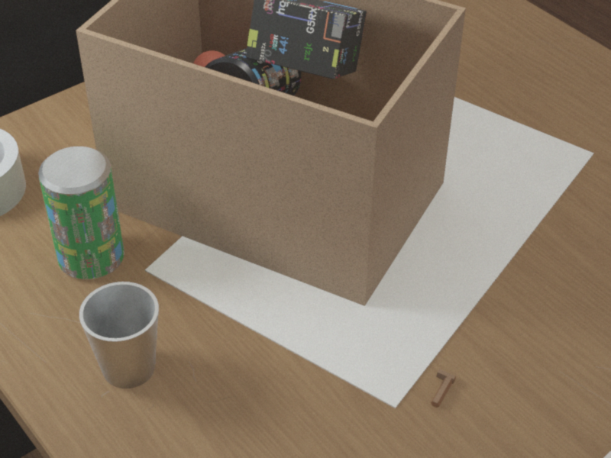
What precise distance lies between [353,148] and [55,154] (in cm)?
29.1

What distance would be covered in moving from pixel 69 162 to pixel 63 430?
0.245m

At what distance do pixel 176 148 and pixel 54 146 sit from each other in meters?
0.245

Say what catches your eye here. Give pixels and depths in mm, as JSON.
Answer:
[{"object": "can", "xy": [82, 212], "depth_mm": 1002}, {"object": "cup", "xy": [121, 320], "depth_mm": 983}]

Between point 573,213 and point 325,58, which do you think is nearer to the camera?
point 325,58

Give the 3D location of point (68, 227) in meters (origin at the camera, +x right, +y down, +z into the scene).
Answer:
(-0.221, -0.002, 1.015)

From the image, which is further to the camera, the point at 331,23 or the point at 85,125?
the point at 85,125

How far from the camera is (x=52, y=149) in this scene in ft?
3.972

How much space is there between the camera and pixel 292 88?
3.615 feet

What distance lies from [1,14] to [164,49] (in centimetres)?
32.4

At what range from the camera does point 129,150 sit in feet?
3.487

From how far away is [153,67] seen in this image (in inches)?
38.20

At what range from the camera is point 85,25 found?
99.4cm

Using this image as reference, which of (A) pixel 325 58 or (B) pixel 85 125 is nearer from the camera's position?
(A) pixel 325 58

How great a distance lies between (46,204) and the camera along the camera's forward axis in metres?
1.014

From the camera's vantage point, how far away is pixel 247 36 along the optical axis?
3.812ft

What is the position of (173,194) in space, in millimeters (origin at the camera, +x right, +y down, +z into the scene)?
(-130, -34, 1074)

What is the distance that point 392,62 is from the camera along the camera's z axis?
109.3cm
